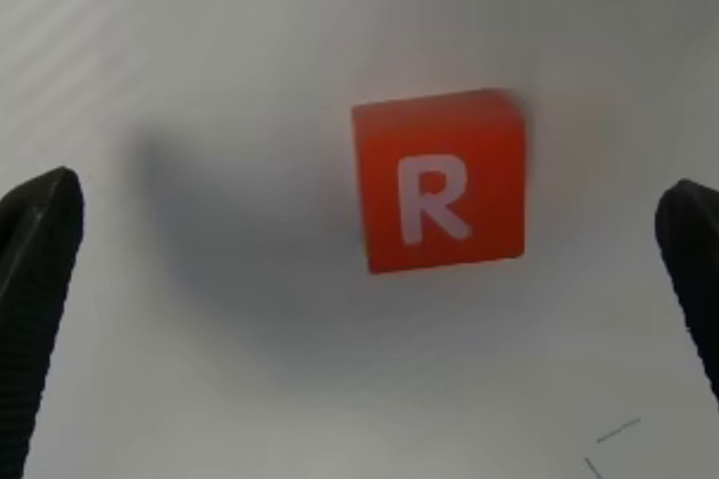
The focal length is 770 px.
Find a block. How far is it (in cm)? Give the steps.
Location: (442, 145)
Endpoints: (359, 189), (526, 171)
Apparent size = √((526 − 359)² + (189 − 171)²) = 168 px
Actual size ≈ 3.0 cm
Depth = focal length × actual size ÷ apparent size = 770 × 3.0 ÷ 168 = 13.8 cm
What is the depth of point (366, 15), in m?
0.14
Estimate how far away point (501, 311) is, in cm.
16.8
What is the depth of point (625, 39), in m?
0.14
